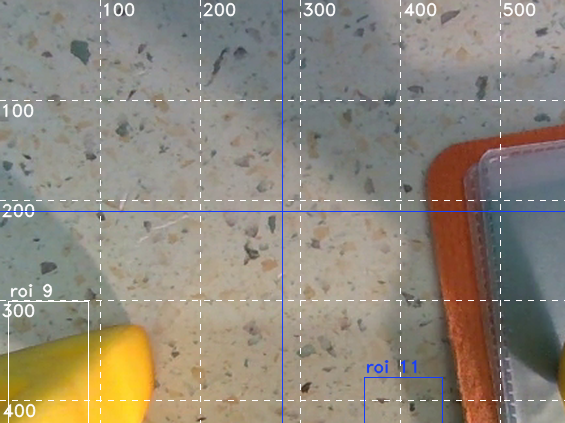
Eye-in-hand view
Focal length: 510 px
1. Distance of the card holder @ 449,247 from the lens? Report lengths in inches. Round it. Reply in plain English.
Relative to the camera, the card holder @ 449,247 sits at a depth of 4 in.
